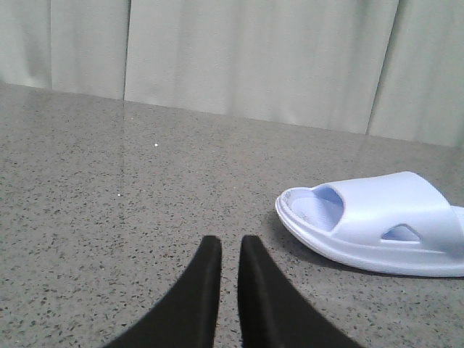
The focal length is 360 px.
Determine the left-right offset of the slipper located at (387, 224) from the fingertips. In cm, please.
right 11.7 centimetres
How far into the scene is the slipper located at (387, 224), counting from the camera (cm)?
26.5 centimetres
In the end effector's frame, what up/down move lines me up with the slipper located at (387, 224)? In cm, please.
down 6.6 centimetres
